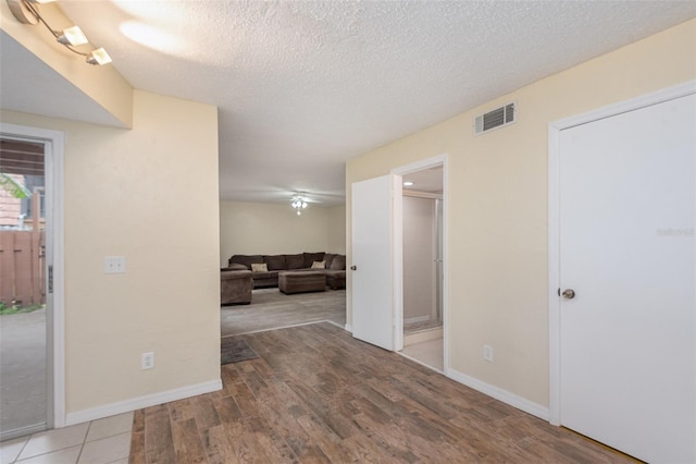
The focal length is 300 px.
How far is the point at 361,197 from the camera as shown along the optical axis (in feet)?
12.9

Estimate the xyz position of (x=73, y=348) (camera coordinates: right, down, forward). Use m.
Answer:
(-1.97, 0.83, 2.16)

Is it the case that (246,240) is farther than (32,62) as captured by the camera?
Yes

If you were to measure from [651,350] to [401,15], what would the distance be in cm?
229

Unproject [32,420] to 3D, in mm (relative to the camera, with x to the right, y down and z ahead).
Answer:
(-2168, 1295, 2066)

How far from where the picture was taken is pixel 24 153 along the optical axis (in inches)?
83.0

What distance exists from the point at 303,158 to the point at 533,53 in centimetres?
301

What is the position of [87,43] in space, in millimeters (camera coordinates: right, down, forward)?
(-1356, -983, 1568)

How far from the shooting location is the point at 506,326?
2.41 metres

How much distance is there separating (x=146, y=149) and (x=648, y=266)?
3.49 m

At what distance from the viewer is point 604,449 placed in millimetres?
1841

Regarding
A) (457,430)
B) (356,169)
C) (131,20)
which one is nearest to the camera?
(131,20)

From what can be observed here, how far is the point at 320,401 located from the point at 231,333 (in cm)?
228

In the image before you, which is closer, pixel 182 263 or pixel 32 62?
pixel 32 62

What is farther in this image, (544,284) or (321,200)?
(321,200)

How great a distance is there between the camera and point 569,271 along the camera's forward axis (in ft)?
6.72

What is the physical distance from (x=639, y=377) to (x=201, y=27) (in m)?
3.13

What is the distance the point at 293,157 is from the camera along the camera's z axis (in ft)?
13.9

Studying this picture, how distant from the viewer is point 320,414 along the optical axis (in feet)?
7.34

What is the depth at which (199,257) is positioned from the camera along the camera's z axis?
2.57 meters

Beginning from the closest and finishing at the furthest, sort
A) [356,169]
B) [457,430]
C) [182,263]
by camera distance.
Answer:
[457,430] → [182,263] → [356,169]

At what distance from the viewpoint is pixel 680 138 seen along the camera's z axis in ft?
5.31

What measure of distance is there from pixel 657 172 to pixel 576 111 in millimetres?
601
